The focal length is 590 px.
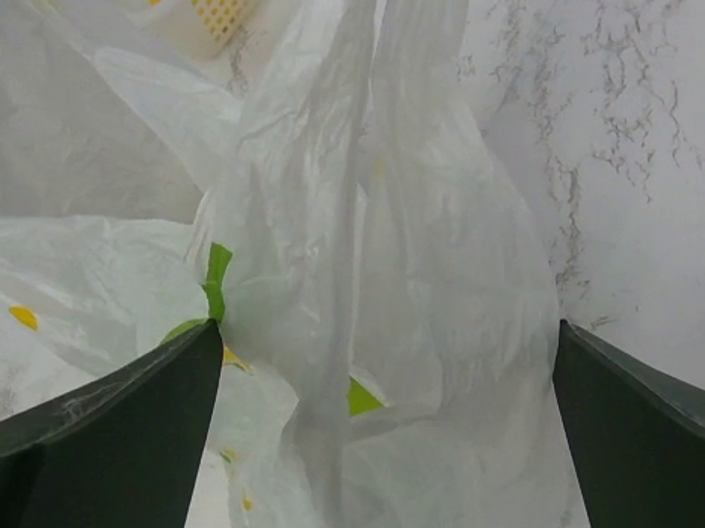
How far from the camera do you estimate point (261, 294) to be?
0.15 meters

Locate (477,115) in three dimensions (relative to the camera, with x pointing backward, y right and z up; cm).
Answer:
(-45.5, 9.8, 11.6)

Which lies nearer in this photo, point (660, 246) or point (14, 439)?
point (14, 439)

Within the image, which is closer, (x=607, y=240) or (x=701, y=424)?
(x=701, y=424)

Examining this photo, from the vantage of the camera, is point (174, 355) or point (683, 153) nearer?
point (174, 355)

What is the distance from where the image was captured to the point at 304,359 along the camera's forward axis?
0.498ft

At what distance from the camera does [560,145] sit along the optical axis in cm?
42.6

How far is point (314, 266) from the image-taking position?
0.488ft

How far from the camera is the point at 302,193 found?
147 millimetres

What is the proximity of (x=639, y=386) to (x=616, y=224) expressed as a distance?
0.33 metres

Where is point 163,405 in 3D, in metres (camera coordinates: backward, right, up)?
(-0.116, -0.036, -0.027)

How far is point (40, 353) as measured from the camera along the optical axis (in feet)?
1.69

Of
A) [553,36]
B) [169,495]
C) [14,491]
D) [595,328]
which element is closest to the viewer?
[14,491]

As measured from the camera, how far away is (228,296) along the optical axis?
0.504 feet

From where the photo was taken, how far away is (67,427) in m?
0.09

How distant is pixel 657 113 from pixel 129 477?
42.7 centimetres

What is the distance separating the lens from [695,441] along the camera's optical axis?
78 millimetres

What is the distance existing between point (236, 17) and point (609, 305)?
0.41 metres

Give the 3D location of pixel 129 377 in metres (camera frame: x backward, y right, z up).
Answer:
(-0.111, -0.041, -0.021)

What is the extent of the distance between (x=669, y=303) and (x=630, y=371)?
30.6cm

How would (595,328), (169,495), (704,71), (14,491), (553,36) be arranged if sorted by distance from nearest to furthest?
(14,491), (169,495), (595,328), (704,71), (553,36)

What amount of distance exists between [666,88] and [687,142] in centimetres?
4.6

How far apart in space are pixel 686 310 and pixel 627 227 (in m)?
0.07
